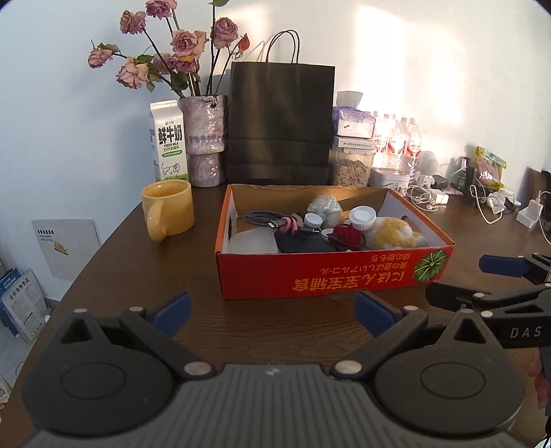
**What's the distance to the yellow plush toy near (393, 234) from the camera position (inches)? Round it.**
In this image, the depth of the yellow plush toy near (393, 234) is roughly 13 in.

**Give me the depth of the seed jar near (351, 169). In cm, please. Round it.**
The seed jar near (351, 169) sits 64 cm from the camera.

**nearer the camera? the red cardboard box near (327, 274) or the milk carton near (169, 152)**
Comparing the red cardboard box near (327, 274) with the milk carton near (169, 152), the nearer to the camera is the red cardboard box.

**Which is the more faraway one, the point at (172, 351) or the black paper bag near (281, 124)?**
Between the point at (172, 351) and the black paper bag near (281, 124), the object deeper in the scene is the black paper bag near (281, 124).

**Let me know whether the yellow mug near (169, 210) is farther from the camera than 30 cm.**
yes

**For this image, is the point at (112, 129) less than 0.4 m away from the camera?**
no

